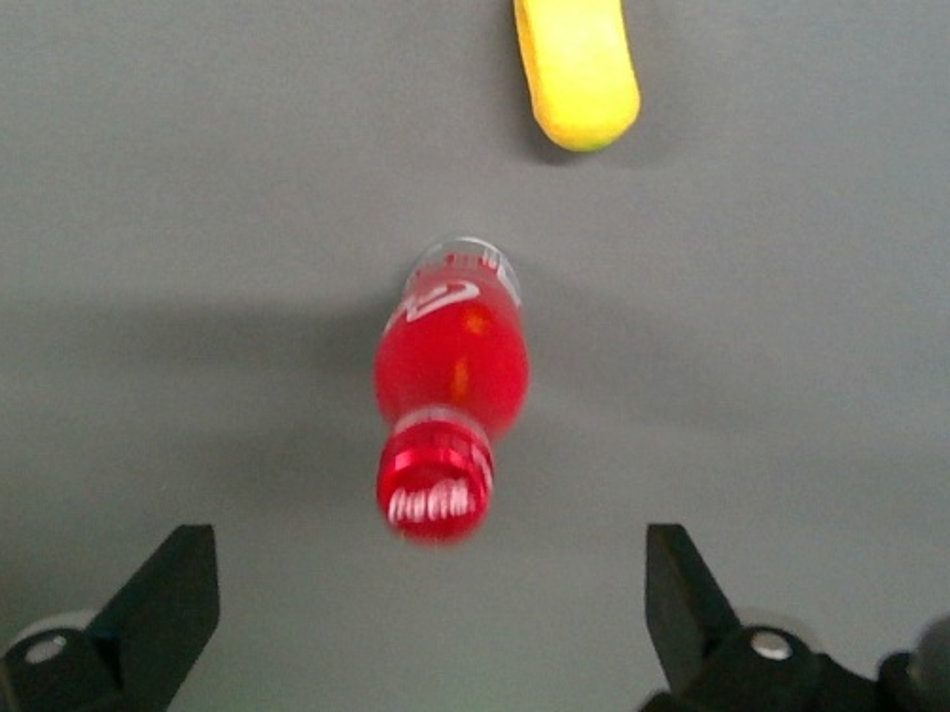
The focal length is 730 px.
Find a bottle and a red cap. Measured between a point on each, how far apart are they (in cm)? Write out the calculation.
Bottle: pixel (453, 368), depth ≈ 20.8 cm
Red cap: pixel (436, 462), depth ≈ 16.6 cm
Gap in the image plane ≈ 1.7 cm
Depth gap = 20.8 - 16.6 = 4.2 cm
Straight-line distance = sqrt(gap in the image plane^2 + depth gap^2) = sqrt(1.7^2 + 4.2^2) = 4.5 cm
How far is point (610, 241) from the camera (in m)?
0.341
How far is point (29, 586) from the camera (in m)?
0.392
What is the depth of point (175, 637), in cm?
12.1
